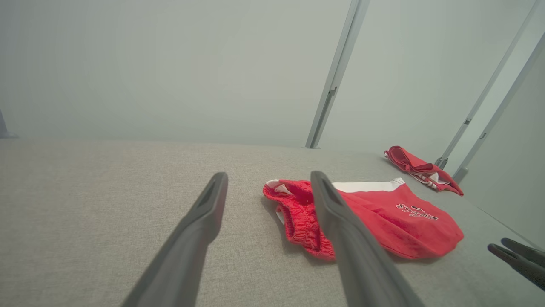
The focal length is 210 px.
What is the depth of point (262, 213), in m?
0.274
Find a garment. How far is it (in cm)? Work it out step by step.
Position in the image: (426, 172)
Edge pixels: (385, 150), (462, 192)
Size in pixels = sqrt((462 - 385)^2 + (192 - 150)^2) = 88 px
Real size ≈ 22.1 cm
Depth = focal length * real size / size in pixels = 210 * 22.1 / 88 = 52.7 cm
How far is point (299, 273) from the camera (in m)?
0.212
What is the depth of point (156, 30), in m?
0.520
